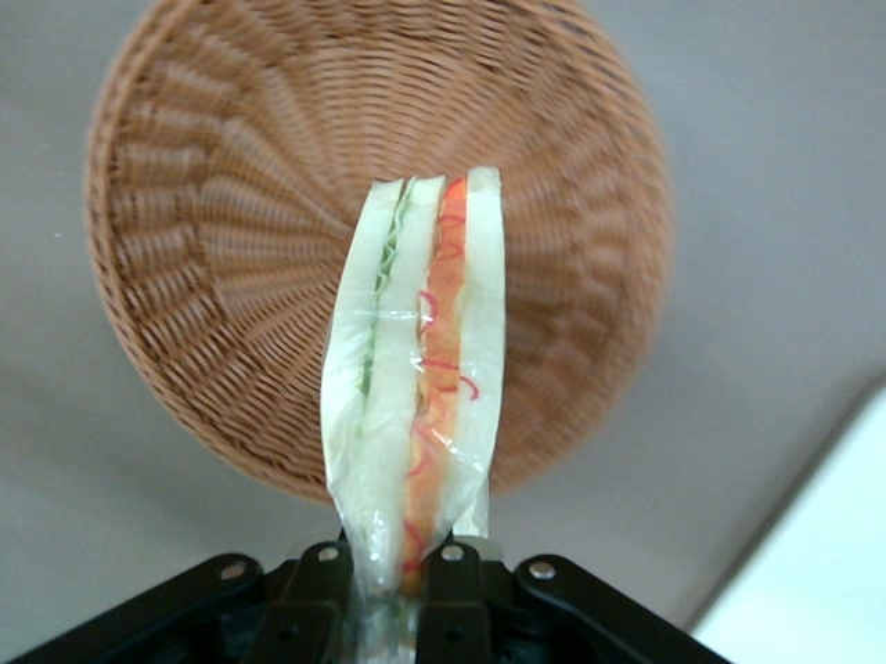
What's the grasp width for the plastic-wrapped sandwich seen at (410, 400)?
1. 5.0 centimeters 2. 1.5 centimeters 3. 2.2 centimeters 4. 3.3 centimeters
1. 5.0 centimeters
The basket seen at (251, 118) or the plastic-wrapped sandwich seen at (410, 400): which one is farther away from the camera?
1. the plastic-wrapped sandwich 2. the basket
2. the basket
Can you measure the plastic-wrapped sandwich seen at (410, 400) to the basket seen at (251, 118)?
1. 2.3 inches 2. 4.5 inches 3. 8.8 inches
3. 8.8 inches
